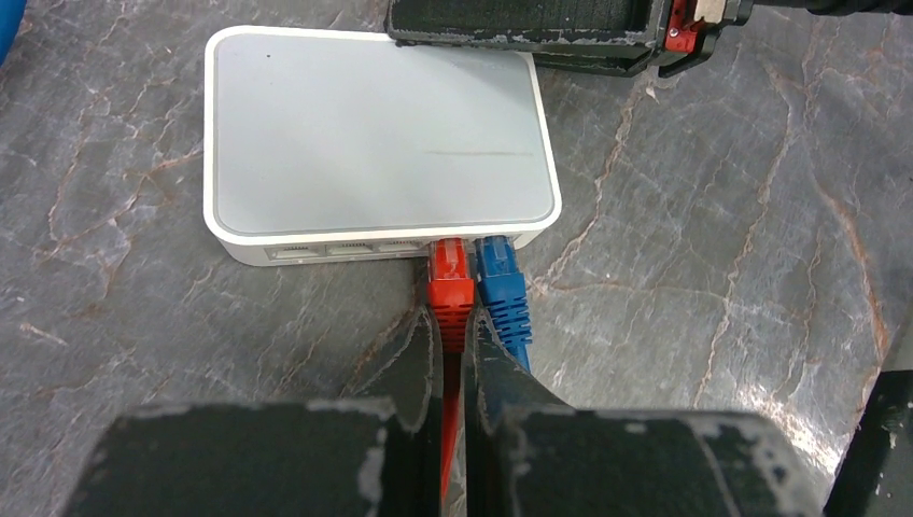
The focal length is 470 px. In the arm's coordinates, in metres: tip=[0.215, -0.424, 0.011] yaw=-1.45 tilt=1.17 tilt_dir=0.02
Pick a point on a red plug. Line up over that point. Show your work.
Red plug: pixel (451, 284)
Going straight down, the gripper lands at: (452, 321)
Gap right in the picture: about -0.005 m
Gap up in the picture: about 0.008 m
Picture right, in the arm's axes = (cos(yaw), sin(yaw)) = (cos(-1.45), sin(-1.45)) = (0.121, -0.993)
Picture up, in the arm's axes = (-sin(yaw), cos(yaw)) = (0.993, 0.121)
Move = gap right * picture right + gap up * picture up = -0.005 * (0.121, -0.993) + 0.008 * (0.993, 0.121) = (0.007, 0.006) m
New position = tip + move = (0.215, -0.424) + (0.007, 0.006) = (0.222, -0.418) m
Length of the move = sqrt(0.007^2 + 0.006^2) = 0.009 m
Lined up already (within 0.02 m)? 0.009 < 0.02, so yes
